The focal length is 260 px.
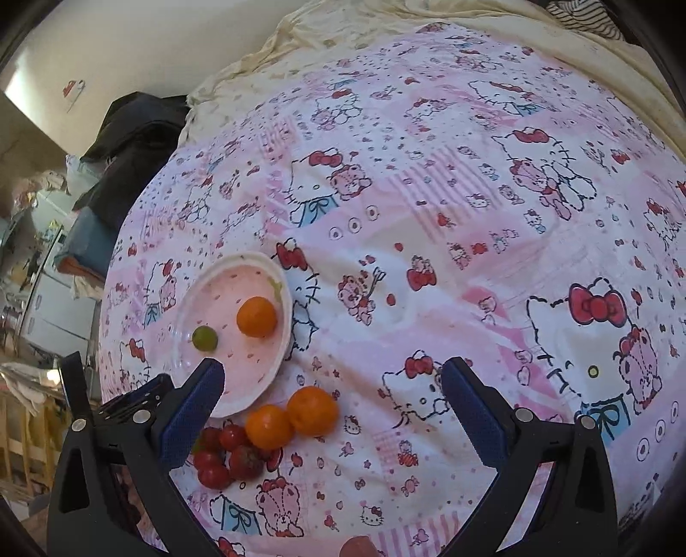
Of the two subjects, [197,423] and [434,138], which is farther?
[434,138]

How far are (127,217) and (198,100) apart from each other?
95.9 cm

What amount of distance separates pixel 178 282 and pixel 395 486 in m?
0.389

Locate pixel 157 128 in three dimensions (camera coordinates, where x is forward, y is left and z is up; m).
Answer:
(0.795, 0.749, 0.670)

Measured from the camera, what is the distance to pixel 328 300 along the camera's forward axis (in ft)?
0.834

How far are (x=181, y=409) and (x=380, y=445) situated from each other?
0.156 metres

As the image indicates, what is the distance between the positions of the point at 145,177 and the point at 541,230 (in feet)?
3.624

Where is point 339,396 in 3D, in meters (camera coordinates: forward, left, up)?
(0.208, -0.006, -0.093)

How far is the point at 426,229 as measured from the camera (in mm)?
224

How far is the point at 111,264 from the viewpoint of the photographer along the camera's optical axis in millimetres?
434

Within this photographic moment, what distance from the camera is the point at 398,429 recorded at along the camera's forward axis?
172 mm

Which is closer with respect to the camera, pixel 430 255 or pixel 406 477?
pixel 406 477

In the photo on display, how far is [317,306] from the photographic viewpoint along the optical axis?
0.842ft

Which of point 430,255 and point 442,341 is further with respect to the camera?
point 430,255

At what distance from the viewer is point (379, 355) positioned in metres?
0.201

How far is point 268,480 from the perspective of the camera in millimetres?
186

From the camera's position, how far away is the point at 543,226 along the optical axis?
0.558 feet

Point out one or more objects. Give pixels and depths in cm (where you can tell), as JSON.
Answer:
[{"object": "red fruits", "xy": [246, 463], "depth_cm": 18.9}, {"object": "plate", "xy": [266, 368]}, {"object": "cream blanket", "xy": [386, 34]}]
